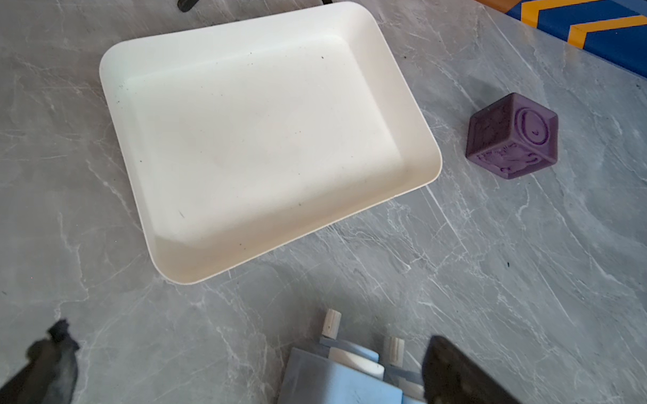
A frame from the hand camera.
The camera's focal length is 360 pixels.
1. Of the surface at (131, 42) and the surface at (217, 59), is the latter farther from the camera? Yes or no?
Yes
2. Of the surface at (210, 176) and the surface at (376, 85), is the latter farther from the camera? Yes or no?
Yes
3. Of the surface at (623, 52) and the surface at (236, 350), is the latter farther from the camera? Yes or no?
No
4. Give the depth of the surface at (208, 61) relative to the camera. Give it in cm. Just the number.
32.1
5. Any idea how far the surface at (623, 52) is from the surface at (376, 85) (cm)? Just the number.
44.9
